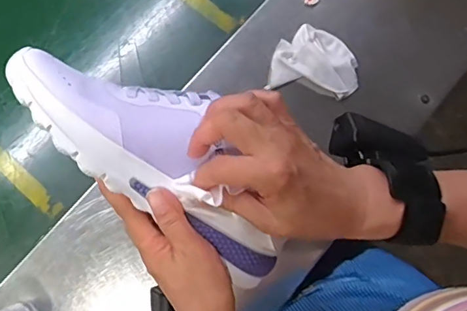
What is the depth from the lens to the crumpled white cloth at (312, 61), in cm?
64.9
